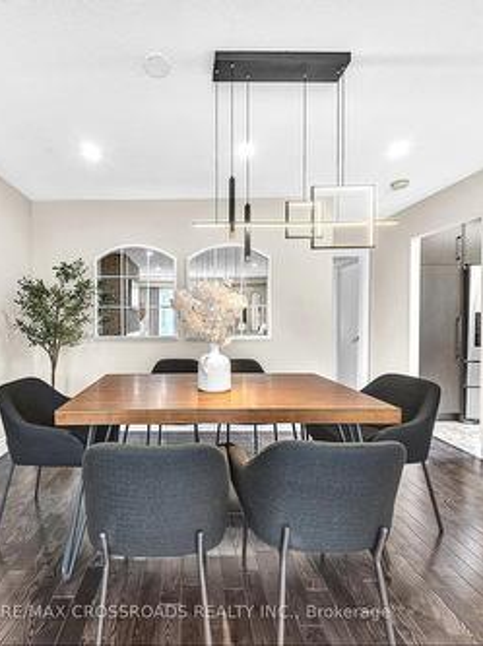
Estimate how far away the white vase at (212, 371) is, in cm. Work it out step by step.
Opposite edges: (213, 343), (213, 392)
Real size ≈ 25.8 cm
Apparent size = 392 - 343 = 49 px
Focal length ≈ 430 px
Depth = focal length * real size / apparent size = 430 * 25.8 / 49 = 226.4 cm
